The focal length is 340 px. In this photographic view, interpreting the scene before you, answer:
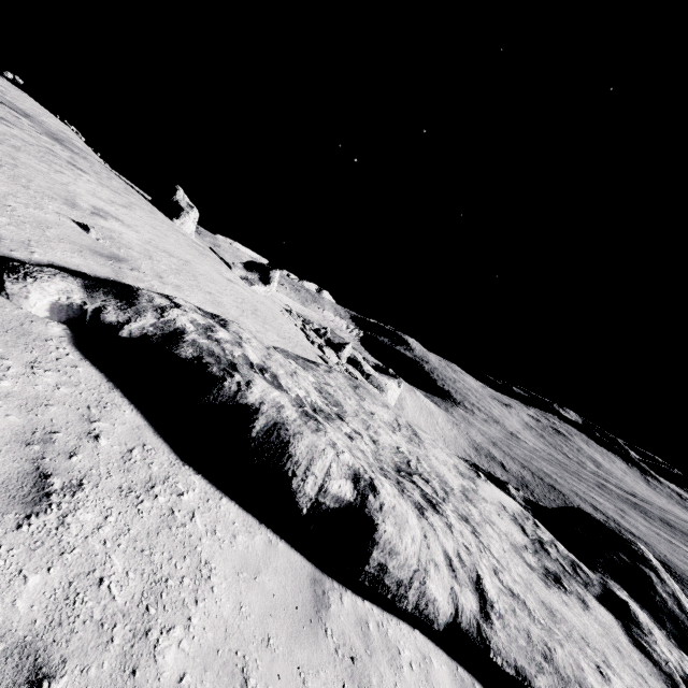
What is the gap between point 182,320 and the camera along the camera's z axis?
19.5ft

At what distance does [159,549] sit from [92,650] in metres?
0.90

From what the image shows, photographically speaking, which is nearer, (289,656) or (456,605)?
(289,656)

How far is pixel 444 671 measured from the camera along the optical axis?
4.59m

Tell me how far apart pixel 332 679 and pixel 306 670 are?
325 millimetres

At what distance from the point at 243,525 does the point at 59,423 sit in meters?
2.29

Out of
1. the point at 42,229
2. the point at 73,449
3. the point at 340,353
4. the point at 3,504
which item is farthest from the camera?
the point at 340,353

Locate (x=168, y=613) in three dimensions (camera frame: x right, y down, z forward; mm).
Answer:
(-1434, 2197, 2807)

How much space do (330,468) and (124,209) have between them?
45.0 ft

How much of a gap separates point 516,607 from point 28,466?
786cm

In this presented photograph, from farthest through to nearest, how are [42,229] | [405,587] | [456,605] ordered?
1. [42,229]
2. [456,605]
3. [405,587]

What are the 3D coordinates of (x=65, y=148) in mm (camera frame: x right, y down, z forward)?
(-12449, -8707, 15352)

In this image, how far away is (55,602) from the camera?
237 centimetres

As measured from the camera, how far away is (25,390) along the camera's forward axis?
3.56 metres

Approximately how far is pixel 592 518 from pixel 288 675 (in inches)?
670

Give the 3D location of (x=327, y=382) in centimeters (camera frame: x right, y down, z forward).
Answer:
(-57, 130, 1174)

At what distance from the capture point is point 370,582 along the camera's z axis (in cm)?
468

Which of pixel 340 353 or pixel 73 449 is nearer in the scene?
pixel 73 449

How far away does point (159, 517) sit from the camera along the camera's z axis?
3457 mm

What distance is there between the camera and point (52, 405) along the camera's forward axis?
143 inches

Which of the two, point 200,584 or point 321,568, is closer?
point 200,584

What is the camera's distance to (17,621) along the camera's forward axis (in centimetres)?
217

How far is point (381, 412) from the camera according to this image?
12.7 meters
